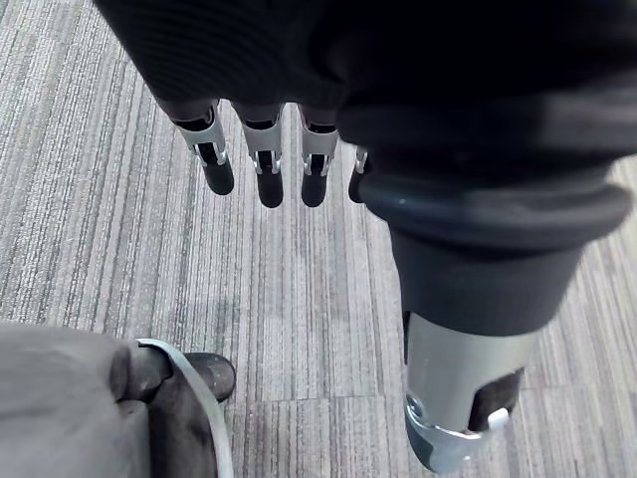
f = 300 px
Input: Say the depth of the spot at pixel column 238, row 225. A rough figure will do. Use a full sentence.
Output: The spot at pixel column 238, row 225 is at a depth of 0.42 meters.
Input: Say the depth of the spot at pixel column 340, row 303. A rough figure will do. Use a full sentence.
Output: The spot at pixel column 340, row 303 is at a depth of 0.45 meters.
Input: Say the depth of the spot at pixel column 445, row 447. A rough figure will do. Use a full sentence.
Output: The spot at pixel column 445, row 447 is at a depth of 0.09 meters.
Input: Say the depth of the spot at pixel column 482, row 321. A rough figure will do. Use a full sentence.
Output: The spot at pixel column 482, row 321 is at a depth of 0.06 meters.
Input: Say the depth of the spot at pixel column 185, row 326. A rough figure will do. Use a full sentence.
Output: The spot at pixel column 185, row 326 is at a depth of 0.36 meters.
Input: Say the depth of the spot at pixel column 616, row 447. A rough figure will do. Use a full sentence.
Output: The spot at pixel column 616, row 447 is at a depth of 0.65 meters.
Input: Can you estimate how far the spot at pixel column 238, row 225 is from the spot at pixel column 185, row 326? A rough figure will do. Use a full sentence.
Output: The spot at pixel column 238, row 225 lies at a distance from the spot at pixel column 185, row 326 of about 0.15 meters.
